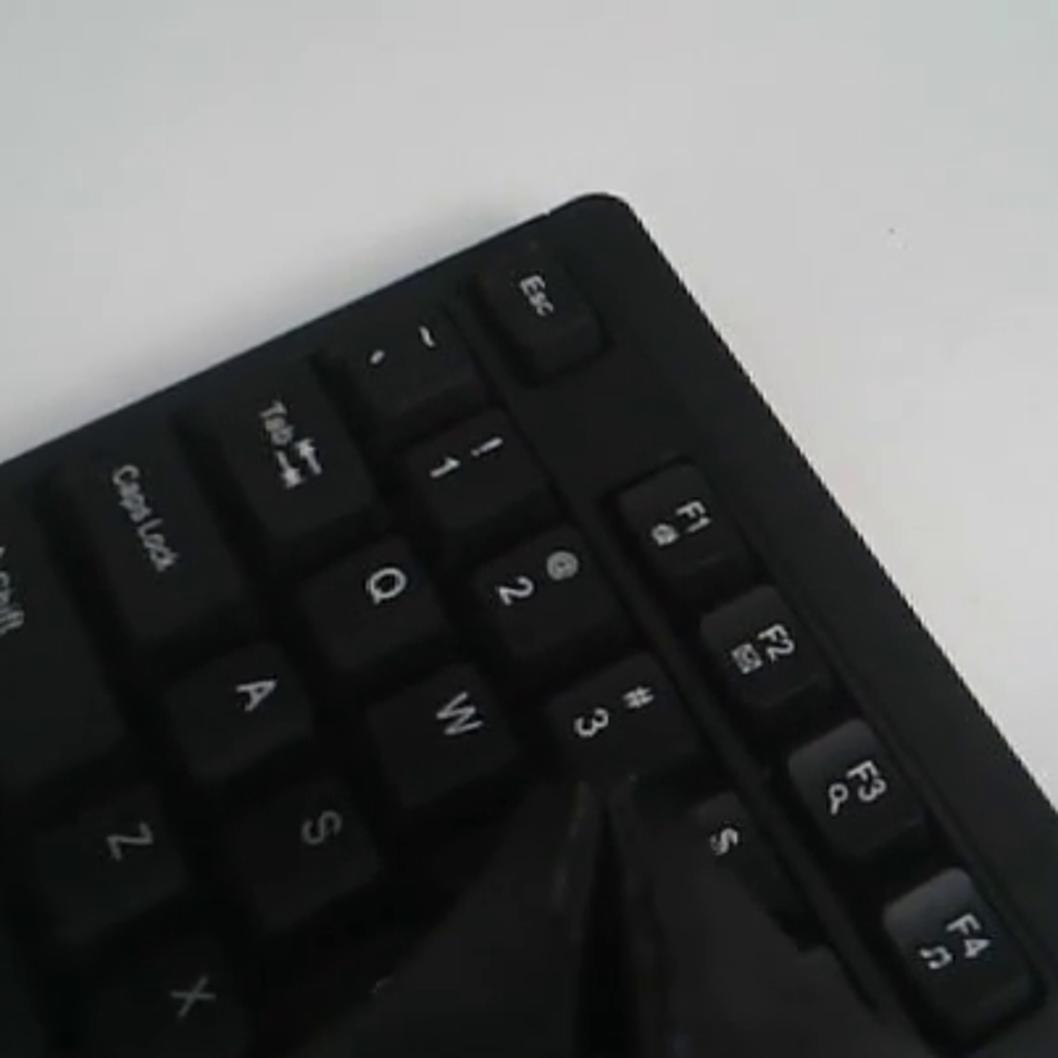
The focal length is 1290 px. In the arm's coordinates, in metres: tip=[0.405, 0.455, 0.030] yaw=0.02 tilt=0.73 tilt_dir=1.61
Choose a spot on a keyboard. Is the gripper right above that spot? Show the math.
Keyboard: pixel (140, 738)
Where the gripper would land: (593, 980)
Error right in the image: about -0.054 m
Error up in the image: about 0.025 m
Image right, in the arm's axes = (cos(yaw), sin(yaw)) = (cos(0.02), sin(0.02)) = (1.000, 0.020)
Image up, in the arm's axes = (-sin(yaw), cos(yaw)) = (-0.020, 1.000)
Move = error right * image right + error up * image up = -0.054 * (1.000, 0.020) + 0.025 * (-0.020, 1.000) = (-0.054, 0.024) m
New position = tip + move = (0.405, 0.455) + (-0.054, 0.024) = (0.351, 0.479) m
Length of the move = sqrt((-0.054)^2 + 0.024^2) = 0.059 m
Lined up (within 0.02 m)? 0.059 >= 0.02, so no
